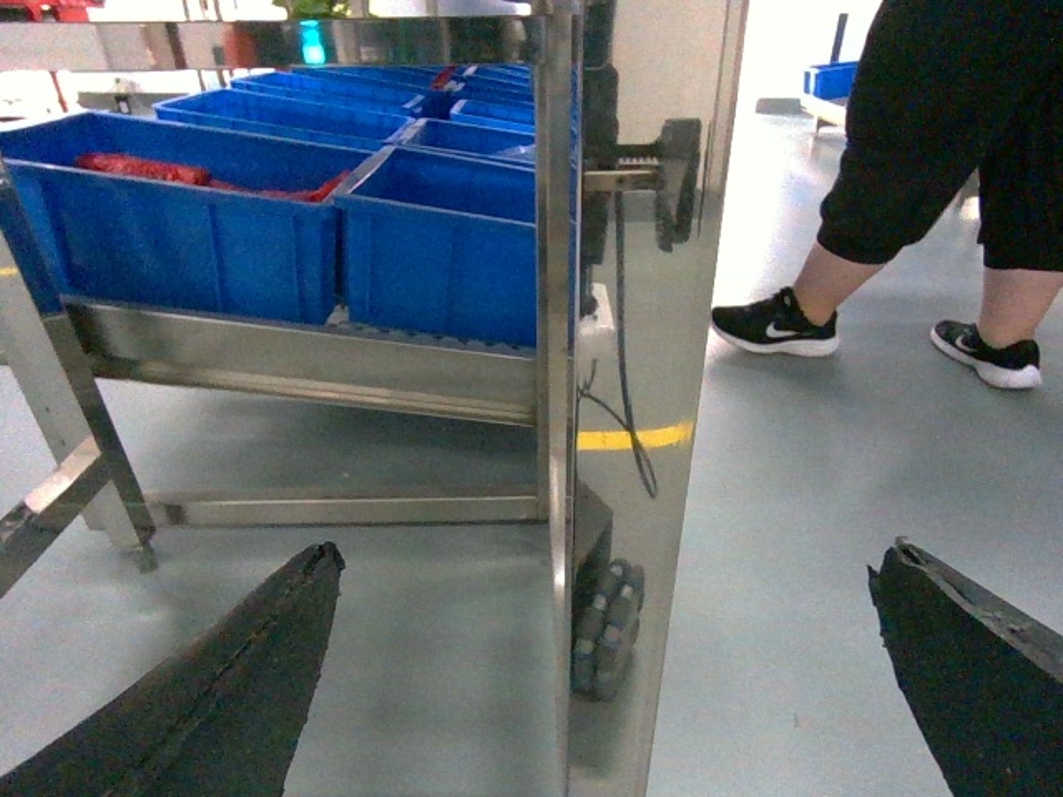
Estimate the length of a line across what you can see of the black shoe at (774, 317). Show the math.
Real size ≈ 12.9 cm
Opposite edges: (774, 294), (774, 352)
Apparent size = 352 - 294 = 58 px
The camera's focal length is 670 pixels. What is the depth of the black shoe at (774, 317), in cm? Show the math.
Distance = focal length × real size / apparent size = 670 × 12.9 / 58 = 149.0 cm
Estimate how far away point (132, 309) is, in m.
0.831
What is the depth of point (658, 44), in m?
0.151
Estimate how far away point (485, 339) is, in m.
0.914
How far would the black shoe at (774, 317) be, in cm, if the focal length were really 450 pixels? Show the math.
Distance = focal length × real size / apparent size = 450 × 12.9 / 58 = 100.1 cm
